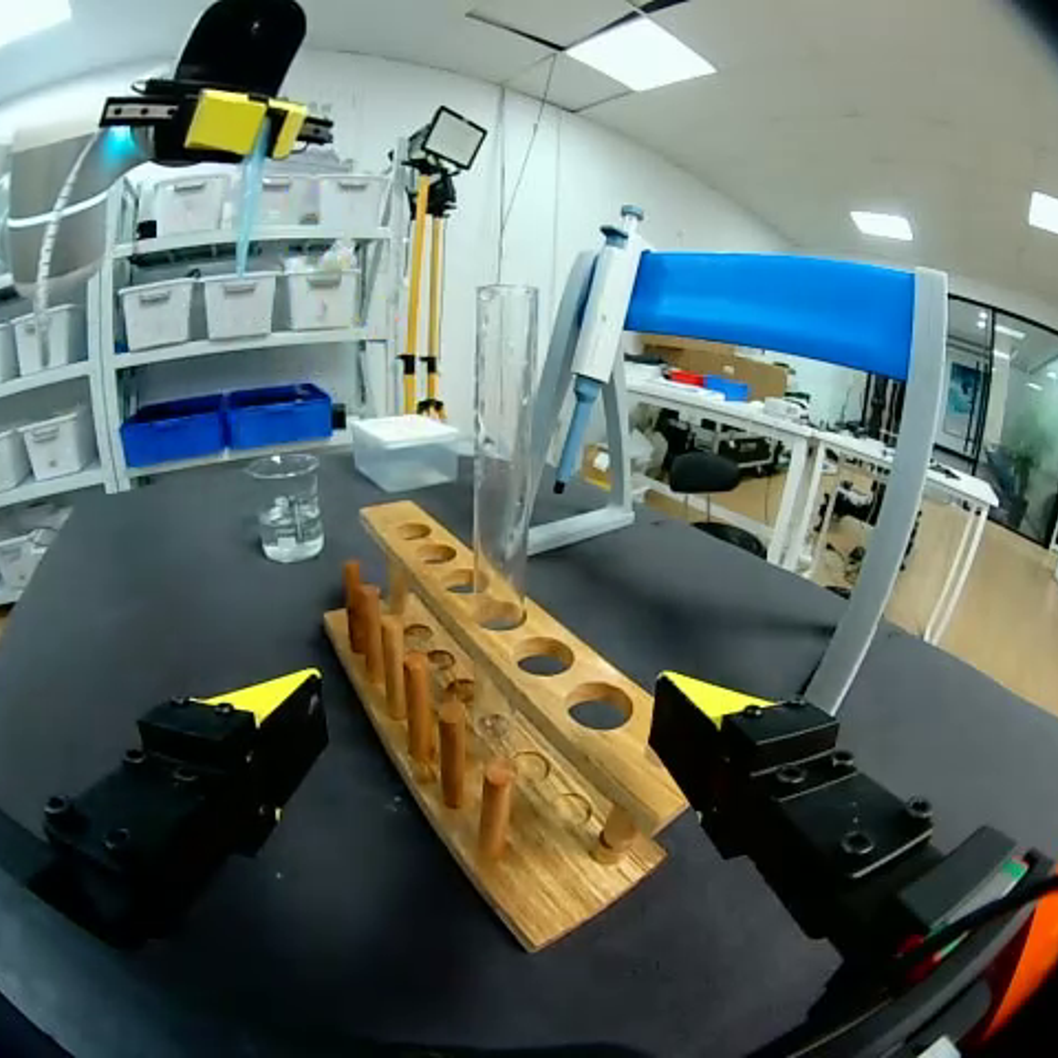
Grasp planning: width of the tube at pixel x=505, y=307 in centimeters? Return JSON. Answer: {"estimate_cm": 1.9}
